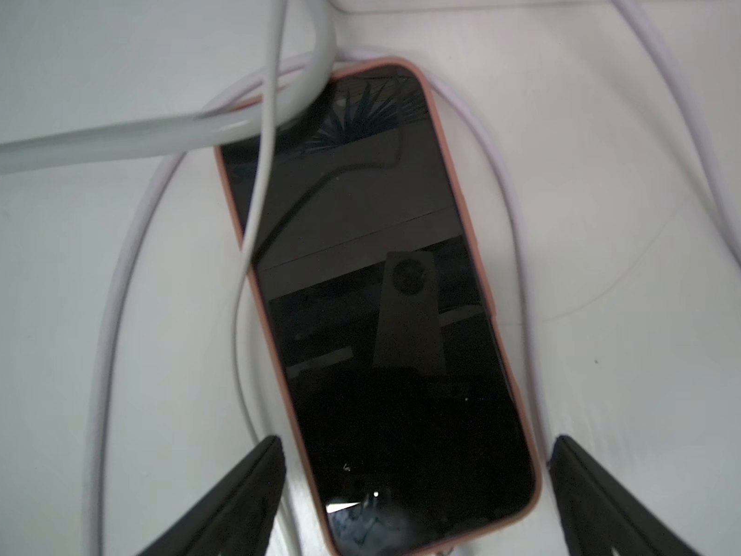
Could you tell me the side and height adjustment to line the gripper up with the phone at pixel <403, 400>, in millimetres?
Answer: left 5 millimeters, up 8 millimeters
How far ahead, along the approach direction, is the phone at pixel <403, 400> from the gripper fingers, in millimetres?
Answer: 11 millimeters
